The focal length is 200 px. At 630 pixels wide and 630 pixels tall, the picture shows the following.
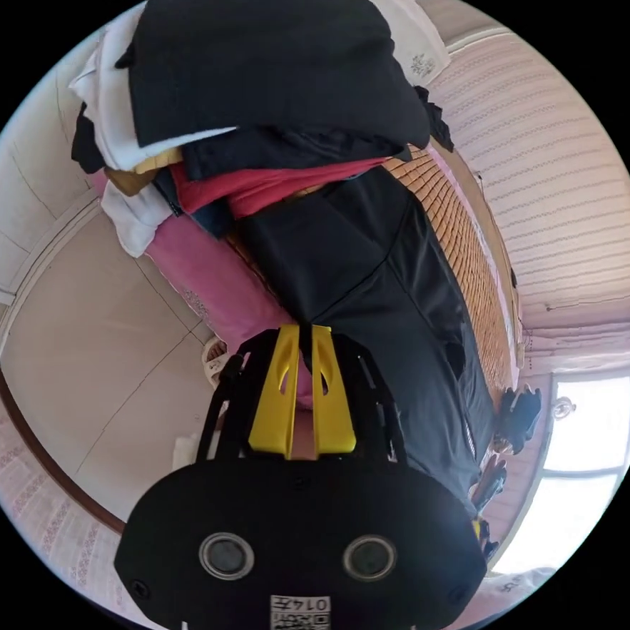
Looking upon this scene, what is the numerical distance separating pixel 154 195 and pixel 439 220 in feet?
2.060

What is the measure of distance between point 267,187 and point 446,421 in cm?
51.8

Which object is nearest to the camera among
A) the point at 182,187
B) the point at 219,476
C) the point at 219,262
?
the point at 219,476

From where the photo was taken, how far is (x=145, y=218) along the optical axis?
0.497 feet

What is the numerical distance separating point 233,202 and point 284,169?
0.168 ft

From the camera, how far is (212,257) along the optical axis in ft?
0.612

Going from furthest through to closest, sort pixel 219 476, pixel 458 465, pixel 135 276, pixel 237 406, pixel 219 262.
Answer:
pixel 135 276
pixel 458 465
pixel 219 262
pixel 237 406
pixel 219 476

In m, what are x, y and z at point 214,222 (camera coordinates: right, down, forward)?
(-0.090, -0.084, 0.157)

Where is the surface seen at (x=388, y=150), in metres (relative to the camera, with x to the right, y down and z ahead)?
(0.081, -0.179, 0.167)

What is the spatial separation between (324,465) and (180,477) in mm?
44

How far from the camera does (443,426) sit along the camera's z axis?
0.342 metres

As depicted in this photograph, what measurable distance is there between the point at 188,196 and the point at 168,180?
0.175 feet

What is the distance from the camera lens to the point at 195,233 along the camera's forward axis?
0.582ft

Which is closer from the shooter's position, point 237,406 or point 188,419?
point 237,406

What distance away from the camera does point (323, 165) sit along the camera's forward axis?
15.9 centimetres

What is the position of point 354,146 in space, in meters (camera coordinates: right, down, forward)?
(0.038, -0.159, 0.149)

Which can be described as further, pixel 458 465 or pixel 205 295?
pixel 458 465

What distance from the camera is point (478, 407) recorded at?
517mm

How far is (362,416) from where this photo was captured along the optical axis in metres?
0.068

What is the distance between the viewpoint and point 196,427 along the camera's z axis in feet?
1.995

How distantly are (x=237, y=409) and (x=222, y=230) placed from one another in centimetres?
16.1

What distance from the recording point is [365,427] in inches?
2.52

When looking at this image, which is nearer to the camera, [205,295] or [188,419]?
[205,295]
